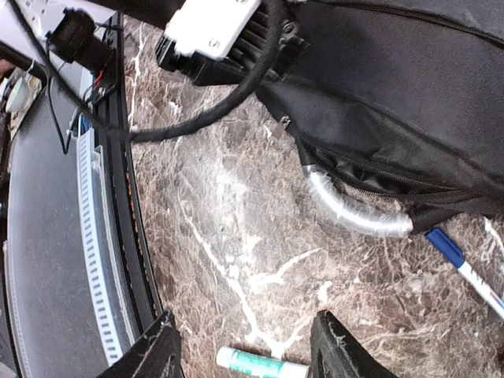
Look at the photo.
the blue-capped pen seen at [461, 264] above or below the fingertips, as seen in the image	above
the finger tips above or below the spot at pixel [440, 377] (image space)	above
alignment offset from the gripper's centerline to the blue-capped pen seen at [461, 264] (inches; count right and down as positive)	(+6.8, +1.4)
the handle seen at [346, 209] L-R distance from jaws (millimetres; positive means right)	+81
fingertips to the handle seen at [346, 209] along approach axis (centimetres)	11.6
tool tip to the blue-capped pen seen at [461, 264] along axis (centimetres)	5.9
